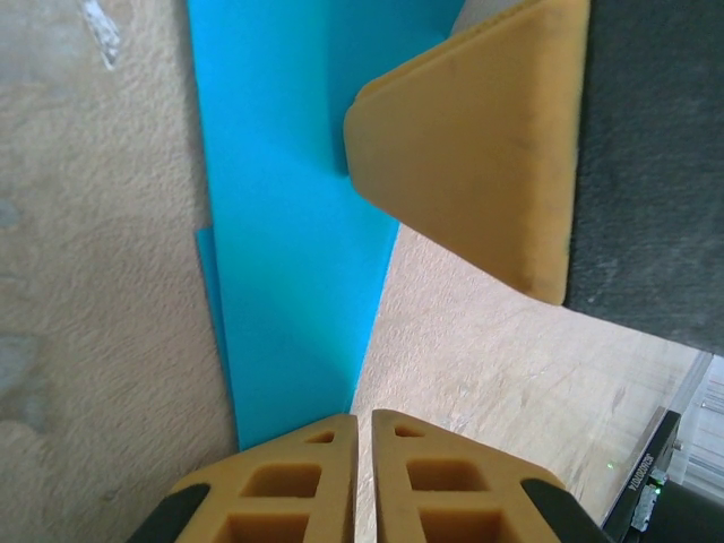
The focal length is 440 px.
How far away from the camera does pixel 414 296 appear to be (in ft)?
0.342

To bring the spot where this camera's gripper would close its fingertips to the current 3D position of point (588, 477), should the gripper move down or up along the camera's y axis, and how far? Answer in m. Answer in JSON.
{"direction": "down", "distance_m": 0.092}

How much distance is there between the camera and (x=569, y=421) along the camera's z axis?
0.692 ft

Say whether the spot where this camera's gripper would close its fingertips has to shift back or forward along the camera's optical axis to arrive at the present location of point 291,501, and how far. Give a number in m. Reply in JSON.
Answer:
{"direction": "back", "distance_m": 0.034}

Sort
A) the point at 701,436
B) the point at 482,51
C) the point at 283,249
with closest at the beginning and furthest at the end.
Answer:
1. the point at 482,51
2. the point at 283,249
3. the point at 701,436

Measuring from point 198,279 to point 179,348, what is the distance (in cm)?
1.1

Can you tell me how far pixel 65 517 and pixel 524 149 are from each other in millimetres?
77

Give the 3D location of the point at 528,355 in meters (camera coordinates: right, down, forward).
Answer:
(0.062, 0.031, 0.159)

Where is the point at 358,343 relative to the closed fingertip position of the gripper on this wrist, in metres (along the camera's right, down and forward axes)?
(-0.001, -0.019, -0.003)

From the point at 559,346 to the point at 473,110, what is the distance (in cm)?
15.2

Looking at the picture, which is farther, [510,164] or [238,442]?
[238,442]

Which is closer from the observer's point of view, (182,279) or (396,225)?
(182,279)

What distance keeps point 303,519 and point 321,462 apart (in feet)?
0.042

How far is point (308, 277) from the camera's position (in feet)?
0.254

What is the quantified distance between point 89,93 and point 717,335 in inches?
3.17

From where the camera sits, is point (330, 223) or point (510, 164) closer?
point (510, 164)

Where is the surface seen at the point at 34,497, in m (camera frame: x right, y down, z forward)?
(-0.043, 0.030, 0.058)

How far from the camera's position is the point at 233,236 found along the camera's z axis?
67 millimetres

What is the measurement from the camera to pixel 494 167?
2.07 inches

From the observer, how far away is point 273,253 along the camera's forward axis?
0.072 meters

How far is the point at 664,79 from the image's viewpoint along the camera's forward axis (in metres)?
0.043

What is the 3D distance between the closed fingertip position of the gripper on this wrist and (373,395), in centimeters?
1.0

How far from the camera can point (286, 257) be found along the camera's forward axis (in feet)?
0.241

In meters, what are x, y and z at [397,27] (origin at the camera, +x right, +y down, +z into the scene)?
(0.007, -0.044, 0.079)

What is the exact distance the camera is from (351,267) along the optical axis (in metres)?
0.084

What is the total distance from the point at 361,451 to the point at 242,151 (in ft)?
0.244

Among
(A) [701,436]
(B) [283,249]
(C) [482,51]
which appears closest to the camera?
(C) [482,51]
